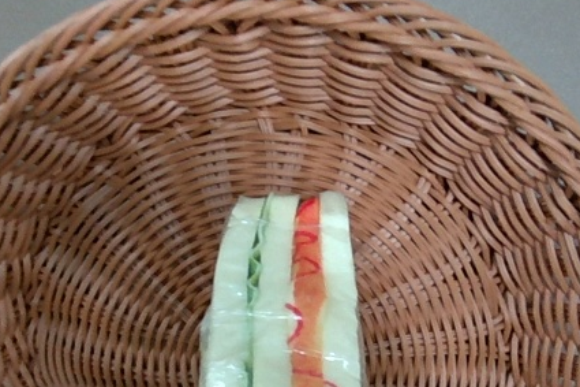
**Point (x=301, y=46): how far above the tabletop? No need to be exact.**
4 cm

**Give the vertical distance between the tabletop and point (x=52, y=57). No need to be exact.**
5 cm

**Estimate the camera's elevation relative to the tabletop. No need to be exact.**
24 cm

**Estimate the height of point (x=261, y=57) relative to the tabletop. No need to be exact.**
3 cm

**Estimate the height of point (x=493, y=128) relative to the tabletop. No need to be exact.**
4 cm

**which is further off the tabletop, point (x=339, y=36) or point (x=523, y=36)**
Point (x=339, y=36)

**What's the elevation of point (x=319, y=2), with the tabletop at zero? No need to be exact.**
5 cm

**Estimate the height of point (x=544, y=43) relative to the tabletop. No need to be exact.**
0 cm

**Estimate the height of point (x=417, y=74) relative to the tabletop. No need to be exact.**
4 cm

